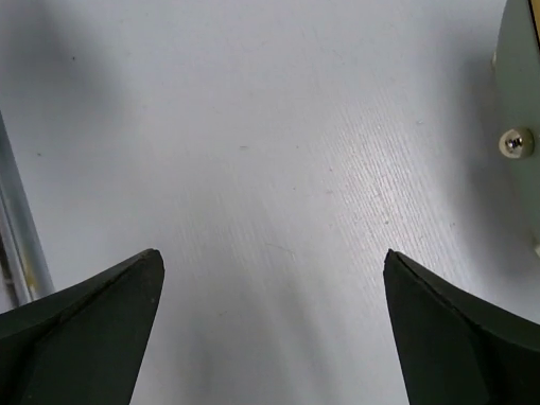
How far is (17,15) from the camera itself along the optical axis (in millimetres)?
415

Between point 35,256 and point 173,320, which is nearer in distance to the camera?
point 173,320

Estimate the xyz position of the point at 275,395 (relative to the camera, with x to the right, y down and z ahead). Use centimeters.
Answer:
(0.4, 15.9, 33.6)

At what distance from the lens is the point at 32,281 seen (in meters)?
0.378

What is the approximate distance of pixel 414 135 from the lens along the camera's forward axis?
348mm

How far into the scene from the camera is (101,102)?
391 millimetres

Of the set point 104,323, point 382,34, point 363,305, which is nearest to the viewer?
point 104,323

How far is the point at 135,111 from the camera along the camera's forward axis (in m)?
0.385

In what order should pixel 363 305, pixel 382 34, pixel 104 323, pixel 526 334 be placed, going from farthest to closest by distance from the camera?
1. pixel 382 34
2. pixel 363 305
3. pixel 104 323
4. pixel 526 334

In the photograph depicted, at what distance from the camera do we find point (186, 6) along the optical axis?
39.2 centimetres

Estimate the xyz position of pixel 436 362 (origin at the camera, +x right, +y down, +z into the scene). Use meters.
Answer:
(0.040, 0.038, 0.096)

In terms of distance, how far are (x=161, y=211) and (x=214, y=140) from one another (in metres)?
0.078

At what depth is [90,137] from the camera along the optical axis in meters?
0.388

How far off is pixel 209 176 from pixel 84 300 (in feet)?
0.900

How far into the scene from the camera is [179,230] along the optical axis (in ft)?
1.198

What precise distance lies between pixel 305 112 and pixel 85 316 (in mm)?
296

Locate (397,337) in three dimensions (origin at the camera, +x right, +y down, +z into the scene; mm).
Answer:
(42, 44, 132)

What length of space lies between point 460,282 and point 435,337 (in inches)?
10.25

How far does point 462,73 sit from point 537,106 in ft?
0.350

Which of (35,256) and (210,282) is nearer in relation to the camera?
(210,282)

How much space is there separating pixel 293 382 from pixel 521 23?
309mm

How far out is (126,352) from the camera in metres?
0.120
